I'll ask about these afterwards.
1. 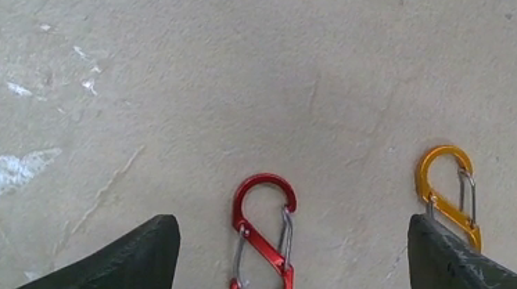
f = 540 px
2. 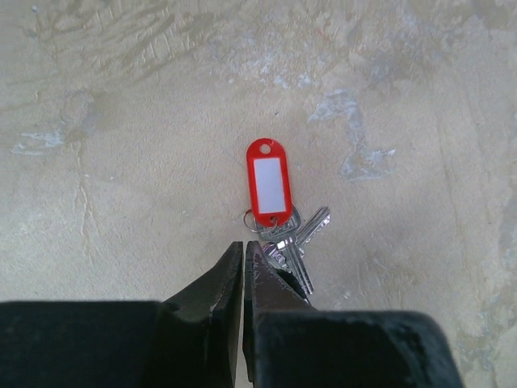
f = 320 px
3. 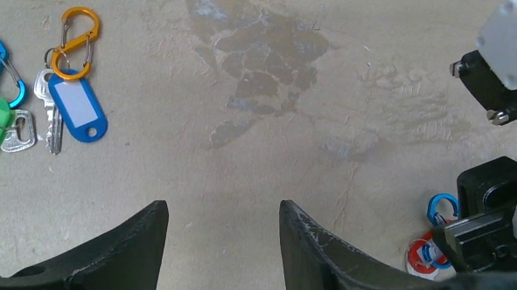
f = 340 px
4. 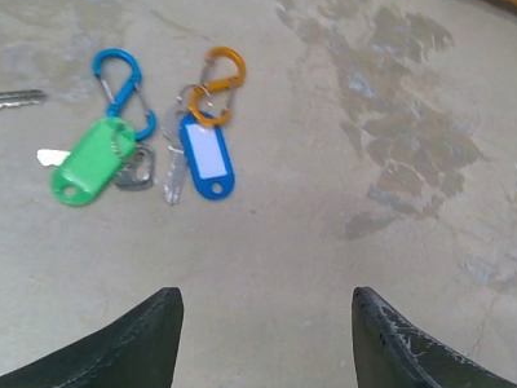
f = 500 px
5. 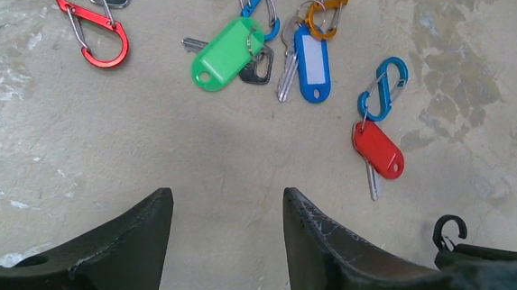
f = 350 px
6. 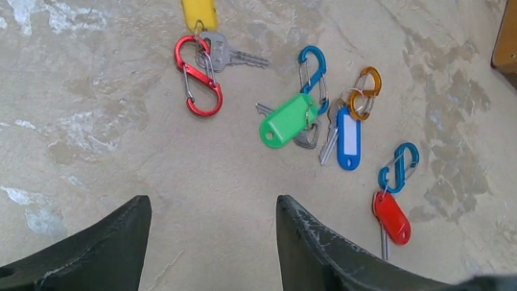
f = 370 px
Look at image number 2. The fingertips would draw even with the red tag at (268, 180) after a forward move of 4.1 cm.
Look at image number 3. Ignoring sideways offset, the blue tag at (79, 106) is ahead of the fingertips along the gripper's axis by 7.9 cm.
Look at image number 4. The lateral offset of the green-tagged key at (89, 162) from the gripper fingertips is 8.7 cm to the left.
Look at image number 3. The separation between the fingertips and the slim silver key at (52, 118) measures 13.0 cm.
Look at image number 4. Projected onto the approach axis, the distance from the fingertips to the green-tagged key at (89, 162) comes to 9.7 cm.
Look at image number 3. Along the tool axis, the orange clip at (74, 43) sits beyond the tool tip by 11.1 cm.
